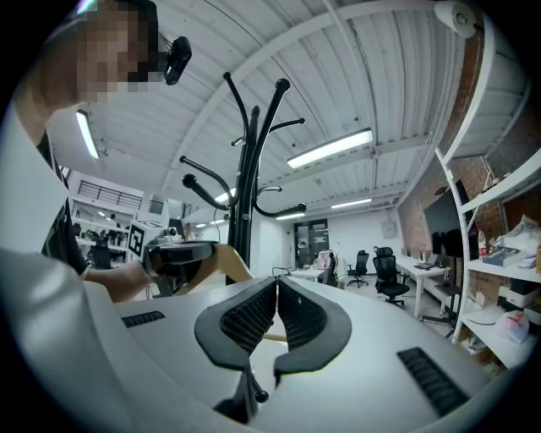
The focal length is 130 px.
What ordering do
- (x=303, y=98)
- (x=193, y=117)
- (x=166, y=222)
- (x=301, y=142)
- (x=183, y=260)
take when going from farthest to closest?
1. (x=166, y=222)
2. (x=301, y=142)
3. (x=193, y=117)
4. (x=303, y=98)
5. (x=183, y=260)

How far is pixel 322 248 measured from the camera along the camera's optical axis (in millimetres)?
4734

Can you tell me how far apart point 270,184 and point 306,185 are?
0.983m

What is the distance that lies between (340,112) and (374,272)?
5.228m

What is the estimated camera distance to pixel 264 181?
3.157 m

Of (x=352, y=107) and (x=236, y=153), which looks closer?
(x=352, y=107)

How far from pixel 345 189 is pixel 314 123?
2.506m

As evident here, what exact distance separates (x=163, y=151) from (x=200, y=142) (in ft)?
3.009

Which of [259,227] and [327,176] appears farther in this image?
[259,227]

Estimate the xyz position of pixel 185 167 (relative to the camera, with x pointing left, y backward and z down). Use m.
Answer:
(1.923, -2.315, -1.027)

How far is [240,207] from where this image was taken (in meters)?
0.251

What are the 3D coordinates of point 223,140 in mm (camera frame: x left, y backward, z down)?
(837, -1818, -1219)

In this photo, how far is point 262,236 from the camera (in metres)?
4.708

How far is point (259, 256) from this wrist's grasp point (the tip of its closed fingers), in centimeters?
472.3

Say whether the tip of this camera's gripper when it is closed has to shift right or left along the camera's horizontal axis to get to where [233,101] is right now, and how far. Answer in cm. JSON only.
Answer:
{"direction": "left", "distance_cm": 49.0}

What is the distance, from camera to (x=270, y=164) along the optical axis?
2482 mm

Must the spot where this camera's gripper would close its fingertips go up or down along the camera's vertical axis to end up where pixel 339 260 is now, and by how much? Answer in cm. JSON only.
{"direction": "down", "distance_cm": 89.8}

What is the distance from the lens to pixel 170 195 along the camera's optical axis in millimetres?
3146

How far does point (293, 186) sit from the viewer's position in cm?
341.5

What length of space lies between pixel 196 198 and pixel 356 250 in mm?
6064

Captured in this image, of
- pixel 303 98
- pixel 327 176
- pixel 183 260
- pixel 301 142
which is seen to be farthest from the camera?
pixel 327 176

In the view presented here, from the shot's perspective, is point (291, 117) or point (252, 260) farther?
point (252, 260)

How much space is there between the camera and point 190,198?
360.5cm

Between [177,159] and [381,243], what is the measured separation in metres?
6.389

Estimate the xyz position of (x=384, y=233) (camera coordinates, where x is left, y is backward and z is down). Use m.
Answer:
(-4.083, -3.886, 0.683)

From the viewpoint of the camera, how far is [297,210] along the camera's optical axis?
0.882 feet

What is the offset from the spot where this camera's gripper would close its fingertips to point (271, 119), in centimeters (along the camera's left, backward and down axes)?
(-0.2, -7.0, -20.7)
